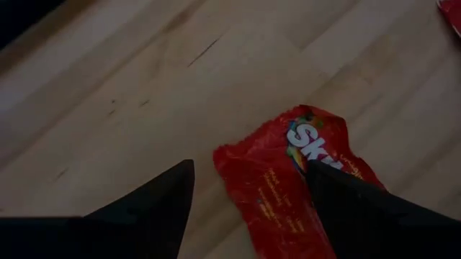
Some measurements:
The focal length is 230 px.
Query: what's the forward distance to the pinched red packet at (260, 164) from the fingertips along the tool axis
Measure in metres. Answer in a sentence.
Result: The approach depth from the fingertips to the pinched red packet at (260, 164) is about 0.006 meters.
Query: how do i move the hand so it points straight at the pinched red packet at (260, 164), left/right and up/down
Measure in metres. Answer in a sentence.
Result: To point right at the pinched red packet at (260, 164), I need to shift 0.004 meters right and 0.001 meters up.
